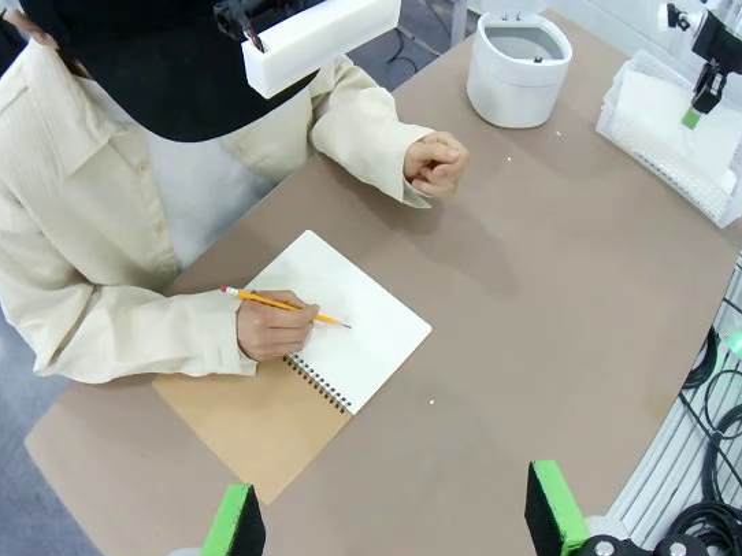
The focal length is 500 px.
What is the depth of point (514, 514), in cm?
51.1
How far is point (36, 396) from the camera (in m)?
1.458
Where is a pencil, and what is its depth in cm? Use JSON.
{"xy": [284, 306], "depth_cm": 52.9}
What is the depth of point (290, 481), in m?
0.533
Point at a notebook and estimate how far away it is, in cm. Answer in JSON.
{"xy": [308, 358], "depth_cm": 57.6}
